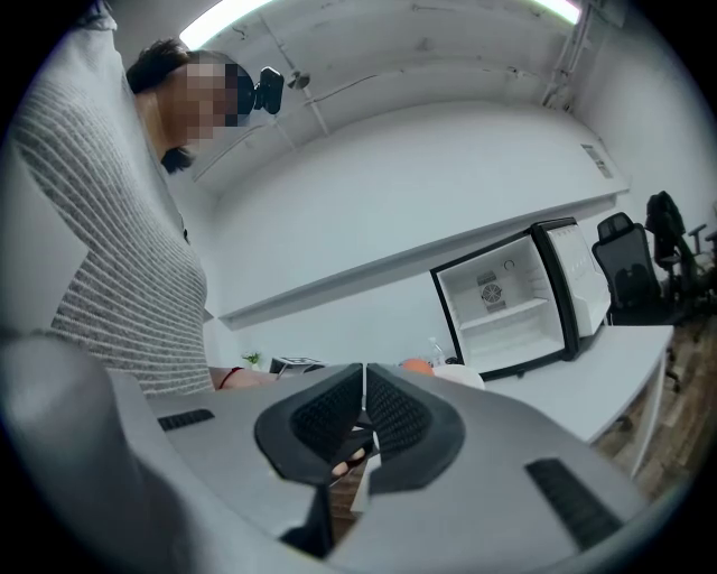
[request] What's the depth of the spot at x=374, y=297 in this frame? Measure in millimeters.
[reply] It's 1217 millimeters away.
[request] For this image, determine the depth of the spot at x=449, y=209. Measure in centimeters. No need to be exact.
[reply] That's 107 centimeters.
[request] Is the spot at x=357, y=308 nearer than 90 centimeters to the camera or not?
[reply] No.
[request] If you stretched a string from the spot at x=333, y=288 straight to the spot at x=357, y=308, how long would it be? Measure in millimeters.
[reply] I'd say 253 millimeters.
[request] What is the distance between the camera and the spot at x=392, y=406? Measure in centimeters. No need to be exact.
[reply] Approximately 8 centimeters.
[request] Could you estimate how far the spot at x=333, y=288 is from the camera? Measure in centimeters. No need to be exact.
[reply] 131 centimeters.
